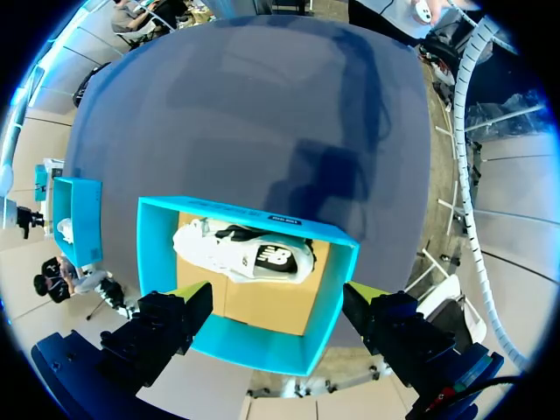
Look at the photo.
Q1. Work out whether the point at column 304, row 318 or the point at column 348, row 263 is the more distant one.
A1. the point at column 304, row 318

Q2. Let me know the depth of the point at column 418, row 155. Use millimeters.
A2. approx. 344 mm

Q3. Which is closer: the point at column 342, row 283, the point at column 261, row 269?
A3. the point at column 342, row 283

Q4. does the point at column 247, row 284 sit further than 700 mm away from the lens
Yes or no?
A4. no

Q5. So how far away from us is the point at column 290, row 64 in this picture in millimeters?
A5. approx. 351 mm

